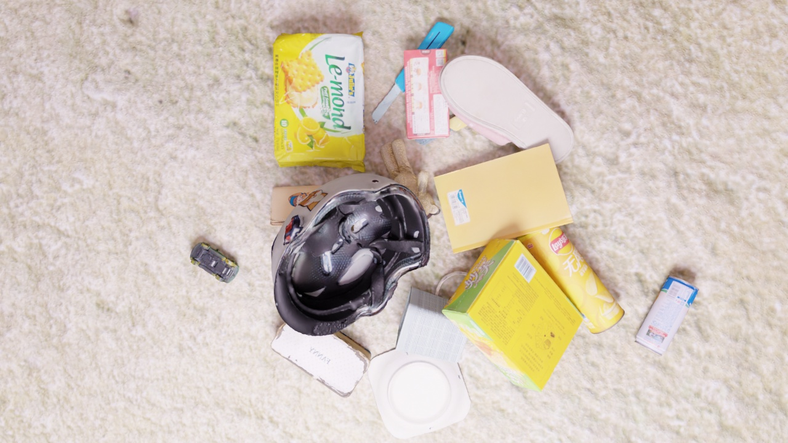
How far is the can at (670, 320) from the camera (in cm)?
98.7
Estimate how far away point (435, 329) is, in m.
0.924
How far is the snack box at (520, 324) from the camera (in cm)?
92.6
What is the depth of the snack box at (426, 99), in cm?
98.8
